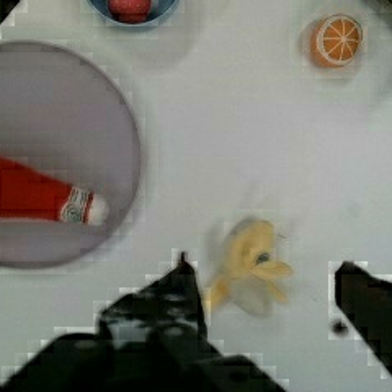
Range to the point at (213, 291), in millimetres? 577 mm
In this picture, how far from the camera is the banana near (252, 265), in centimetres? 57.8 cm
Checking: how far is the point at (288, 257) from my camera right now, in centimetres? 58.1 cm
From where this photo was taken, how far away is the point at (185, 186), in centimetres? 57.6 cm
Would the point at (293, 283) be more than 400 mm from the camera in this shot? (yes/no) yes
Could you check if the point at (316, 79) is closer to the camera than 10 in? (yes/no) no
